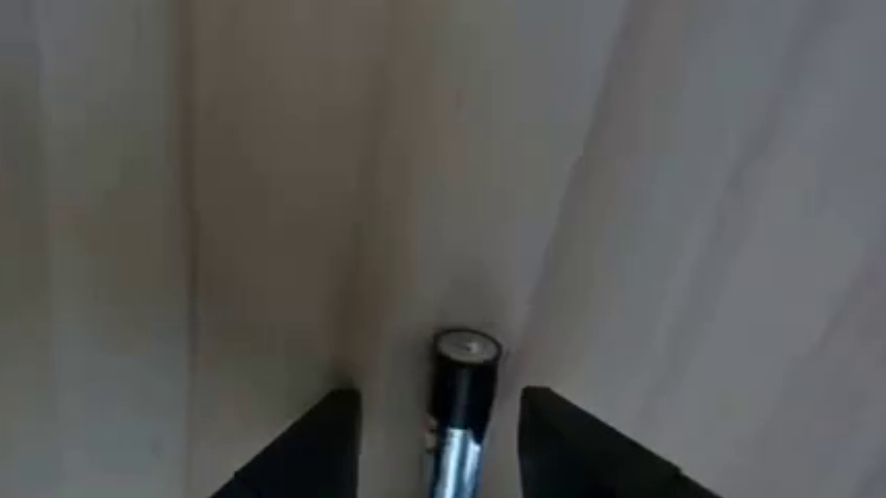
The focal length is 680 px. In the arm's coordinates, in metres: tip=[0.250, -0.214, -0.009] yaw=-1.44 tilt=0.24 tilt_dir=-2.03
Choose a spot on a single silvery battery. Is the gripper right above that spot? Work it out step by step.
Single silvery battery: pixel (455, 440)
Spot straight below the gripper: (421, 414)
Offset right in the picture: about 0.005 m
Offset up in the picture: about -0.003 m
Picture right, in the arm's axes = (cos(yaw), sin(yaw)) = (cos(-1.44), sin(-1.44)) = (0.130, -0.991)
Picture up, in the arm's axes = (-sin(yaw), cos(yaw)) = (0.991, 0.130)
Move = offset right * picture right + offset up * picture up = 0.005 * (0.130, -0.991) + (-0.003) * (0.991, 0.130) = (-0.002, -0.005) m
Target = tip + move = (0.250, -0.214) + (-0.002, -0.005) = (0.248, -0.219) m
Length of the move = sqrt((-0.002)^2 + (-0.005)^2) = 0.005 m
Lined up (within 0.02 m)? 0.005 < 0.02, so yes
